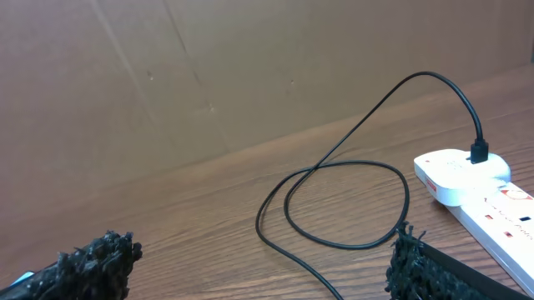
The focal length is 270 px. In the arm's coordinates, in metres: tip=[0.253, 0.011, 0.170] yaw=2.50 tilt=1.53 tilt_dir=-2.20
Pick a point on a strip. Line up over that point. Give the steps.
Strip: pixel (499, 222)
Spot straight below the gripper: below the picture
Gap right in the picture ≈ 0.172 m
Gap up in the picture ≈ 0.125 m
Picture right, in the arm's axes = (cos(yaw), sin(yaw)) = (cos(2.50), sin(2.50)) = (-0.801, 0.598)
Picture up, in the arm's axes = (-sin(yaw), cos(yaw)) = (-0.598, -0.801)
Move = gap right × picture right + gap up × picture up = 0.172 × (-0.801, 0.598) + 0.125 × (-0.598, -0.801) = (-0.213, 0.003) m
Target = tip + move = (0.253, 0.011) + (-0.213, 0.003) = (0.040, 0.014) m
Length of the move = √((-0.213)² + 0.003²) = 0.213 m
Lined up to begin with (within 0.02 m)? 0.213 ≥ 0.02, so no
